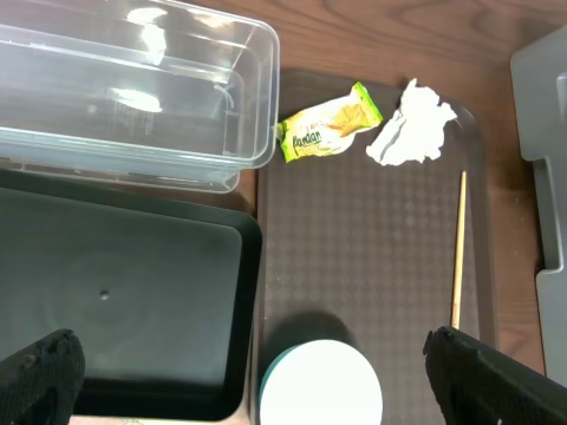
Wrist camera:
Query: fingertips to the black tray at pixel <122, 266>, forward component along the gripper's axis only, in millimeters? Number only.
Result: 232
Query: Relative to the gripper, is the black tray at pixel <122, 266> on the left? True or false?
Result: true
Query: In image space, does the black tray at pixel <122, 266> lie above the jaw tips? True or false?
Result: true
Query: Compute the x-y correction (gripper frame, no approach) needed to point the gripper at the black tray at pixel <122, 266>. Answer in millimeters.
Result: left: 123, then down: 133
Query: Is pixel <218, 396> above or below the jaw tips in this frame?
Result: below
